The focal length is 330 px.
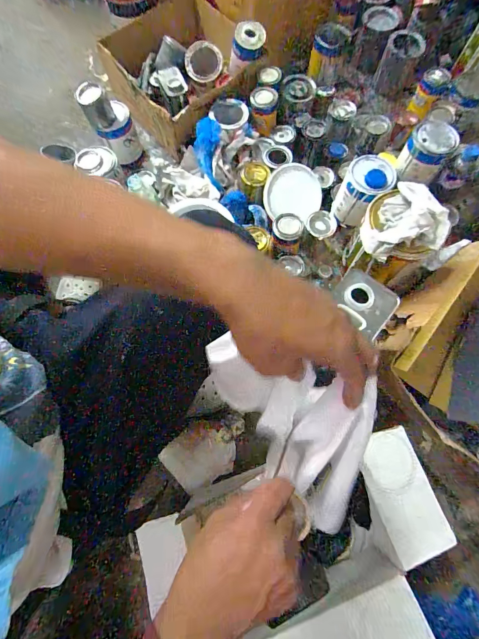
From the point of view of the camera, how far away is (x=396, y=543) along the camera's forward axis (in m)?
0.54

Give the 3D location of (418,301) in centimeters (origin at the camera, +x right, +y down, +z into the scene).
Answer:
(38.3, -3.8, 70.1)

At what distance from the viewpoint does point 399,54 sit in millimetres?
1007

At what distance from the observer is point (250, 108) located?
901 mm

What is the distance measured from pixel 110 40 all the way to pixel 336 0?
0.75 metres

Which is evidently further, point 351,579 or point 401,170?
point 401,170

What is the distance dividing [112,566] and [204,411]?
1.113ft

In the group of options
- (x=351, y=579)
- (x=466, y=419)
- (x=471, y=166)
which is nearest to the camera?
(x=351, y=579)

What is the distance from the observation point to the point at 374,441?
1.989ft

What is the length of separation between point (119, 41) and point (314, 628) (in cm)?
150.0

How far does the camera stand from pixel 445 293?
665 millimetres

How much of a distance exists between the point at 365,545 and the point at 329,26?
1359mm

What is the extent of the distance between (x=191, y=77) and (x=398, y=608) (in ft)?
4.16

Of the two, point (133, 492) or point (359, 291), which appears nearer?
point (133, 492)

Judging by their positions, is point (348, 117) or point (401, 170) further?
point (348, 117)

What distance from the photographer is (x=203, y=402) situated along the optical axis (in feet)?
2.40

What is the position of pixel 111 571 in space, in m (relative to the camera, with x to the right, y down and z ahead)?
(-0.167, 0.327, 0.425)

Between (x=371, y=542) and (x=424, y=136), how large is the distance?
85.2 centimetres

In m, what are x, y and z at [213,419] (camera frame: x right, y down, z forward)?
(-0.058, 0.226, 0.739)

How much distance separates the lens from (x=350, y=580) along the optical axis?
1.861ft

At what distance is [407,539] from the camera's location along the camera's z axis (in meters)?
0.54

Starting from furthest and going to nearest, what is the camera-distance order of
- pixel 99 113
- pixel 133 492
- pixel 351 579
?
pixel 99 113 → pixel 351 579 → pixel 133 492

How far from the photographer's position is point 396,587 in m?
0.52
